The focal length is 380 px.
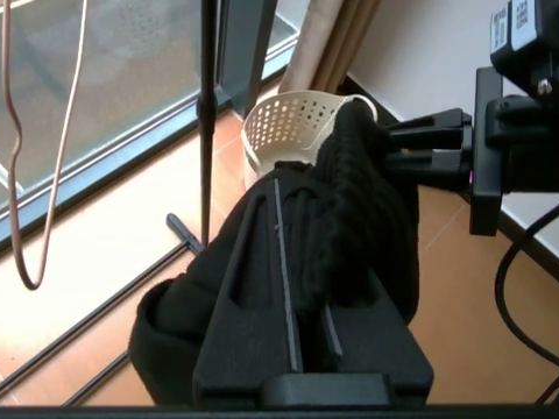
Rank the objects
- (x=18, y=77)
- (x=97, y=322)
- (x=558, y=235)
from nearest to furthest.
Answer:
(x=18, y=77) < (x=97, y=322) < (x=558, y=235)

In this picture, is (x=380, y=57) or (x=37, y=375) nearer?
(x=37, y=375)

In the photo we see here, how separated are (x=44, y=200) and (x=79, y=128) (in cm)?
25.9

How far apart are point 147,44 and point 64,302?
2.642ft

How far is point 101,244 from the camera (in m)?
1.200

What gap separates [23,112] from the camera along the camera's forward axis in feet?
3.119

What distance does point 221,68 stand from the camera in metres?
1.417

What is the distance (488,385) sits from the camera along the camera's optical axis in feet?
4.128

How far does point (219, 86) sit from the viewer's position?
4.955 feet

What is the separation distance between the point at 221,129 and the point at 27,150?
0.683 meters

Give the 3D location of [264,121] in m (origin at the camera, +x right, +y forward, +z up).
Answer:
(-0.051, 1.302, 0.302)

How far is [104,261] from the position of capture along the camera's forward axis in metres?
1.181

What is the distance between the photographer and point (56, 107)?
1.015 m

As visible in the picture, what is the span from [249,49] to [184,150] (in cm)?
43.7

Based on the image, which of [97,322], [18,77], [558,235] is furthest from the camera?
[558,235]

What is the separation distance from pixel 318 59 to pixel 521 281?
1112 mm

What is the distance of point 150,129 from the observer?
4.476 ft

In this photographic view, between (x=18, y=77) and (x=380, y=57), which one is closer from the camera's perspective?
(x=18, y=77)

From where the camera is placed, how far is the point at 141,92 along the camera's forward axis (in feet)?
4.051

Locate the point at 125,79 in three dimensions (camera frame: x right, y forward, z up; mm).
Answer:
(-471, 1134, 397)

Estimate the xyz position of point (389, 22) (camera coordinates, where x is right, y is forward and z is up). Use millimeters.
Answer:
(395, 1385, 675)

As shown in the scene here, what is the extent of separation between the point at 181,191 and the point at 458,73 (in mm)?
1042

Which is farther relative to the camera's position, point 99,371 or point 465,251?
point 465,251
